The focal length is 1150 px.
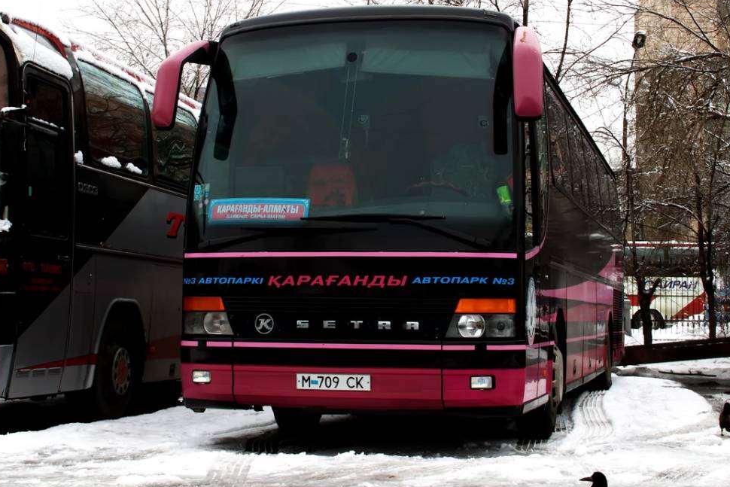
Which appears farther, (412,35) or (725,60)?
(725,60)

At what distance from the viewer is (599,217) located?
15.3 meters

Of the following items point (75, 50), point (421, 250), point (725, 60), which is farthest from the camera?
point (725, 60)

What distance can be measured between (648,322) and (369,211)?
76.3 feet

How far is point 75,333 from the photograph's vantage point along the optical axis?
1053cm

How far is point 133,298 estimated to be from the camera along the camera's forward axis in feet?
39.0

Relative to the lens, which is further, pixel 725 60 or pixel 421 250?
pixel 725 60

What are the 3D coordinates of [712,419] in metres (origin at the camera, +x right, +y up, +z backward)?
(3.63, -1.84, -11.90)

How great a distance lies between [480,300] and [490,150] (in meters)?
1.12

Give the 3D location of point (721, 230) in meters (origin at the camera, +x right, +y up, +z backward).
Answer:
(9.04, 0.32, -28.73)

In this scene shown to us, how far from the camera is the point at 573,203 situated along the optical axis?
11.7 m

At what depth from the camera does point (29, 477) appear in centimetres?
734

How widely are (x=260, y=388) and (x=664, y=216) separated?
2482cm

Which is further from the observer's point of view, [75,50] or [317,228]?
[75,50]

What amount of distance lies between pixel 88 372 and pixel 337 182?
375 cm

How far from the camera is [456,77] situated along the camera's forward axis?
8591 millimetres

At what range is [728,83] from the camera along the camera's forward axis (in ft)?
76.4

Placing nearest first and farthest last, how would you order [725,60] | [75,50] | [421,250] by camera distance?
[421,250] → [75,50] → [725,60]

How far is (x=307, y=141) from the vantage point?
8592mm

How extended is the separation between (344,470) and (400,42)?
129 inches

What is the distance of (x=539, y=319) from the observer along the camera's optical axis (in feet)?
29.4

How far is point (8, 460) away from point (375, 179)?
324 cm

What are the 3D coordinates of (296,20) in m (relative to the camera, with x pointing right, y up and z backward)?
(-0.53, 1.74, -8.95)
